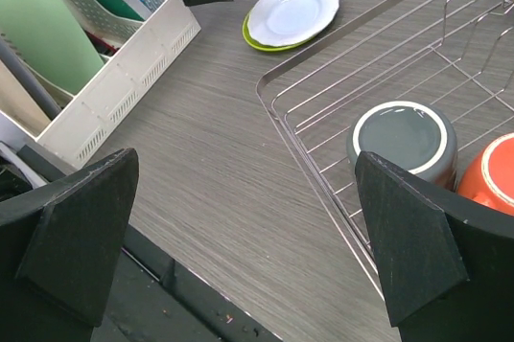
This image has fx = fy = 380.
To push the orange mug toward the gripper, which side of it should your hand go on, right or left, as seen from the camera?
right
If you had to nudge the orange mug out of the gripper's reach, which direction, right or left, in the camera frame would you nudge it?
right
